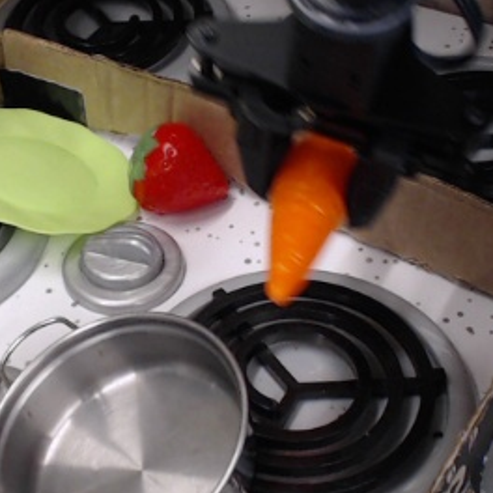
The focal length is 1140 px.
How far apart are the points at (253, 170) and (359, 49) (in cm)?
8.4
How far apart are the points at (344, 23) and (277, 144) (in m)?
0.09
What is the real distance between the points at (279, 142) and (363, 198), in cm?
3.8
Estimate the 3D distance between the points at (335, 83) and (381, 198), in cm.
5.4
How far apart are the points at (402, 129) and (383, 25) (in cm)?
5.8
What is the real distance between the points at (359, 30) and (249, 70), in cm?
5.8
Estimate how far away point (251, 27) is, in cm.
37.8
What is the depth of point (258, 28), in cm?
37.8
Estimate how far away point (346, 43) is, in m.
0.34
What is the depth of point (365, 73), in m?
0.34
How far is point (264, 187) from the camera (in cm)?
41.7
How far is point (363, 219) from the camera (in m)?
0.41
